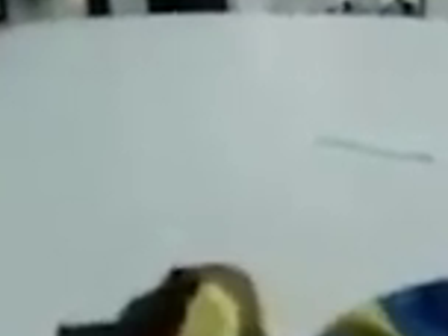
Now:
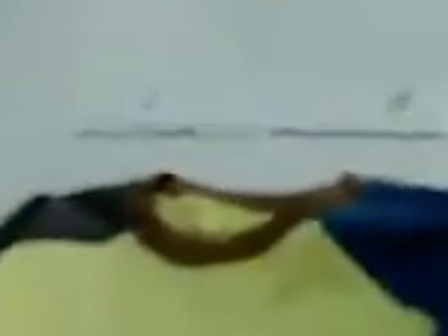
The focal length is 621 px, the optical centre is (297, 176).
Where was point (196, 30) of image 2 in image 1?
[413, 93]
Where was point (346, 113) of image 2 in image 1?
out of view
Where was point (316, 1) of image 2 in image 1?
out of view
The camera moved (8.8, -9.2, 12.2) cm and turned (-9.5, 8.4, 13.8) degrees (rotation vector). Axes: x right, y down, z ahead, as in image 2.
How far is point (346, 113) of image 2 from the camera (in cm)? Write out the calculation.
Match in image 1: out of view, so can't triangulate
Depth by eye ≈ 39.5 cm
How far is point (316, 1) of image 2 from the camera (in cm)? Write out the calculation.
Match in image 1: out of view, so can't triangulate
Depth by eye ≈ 57.0 cm
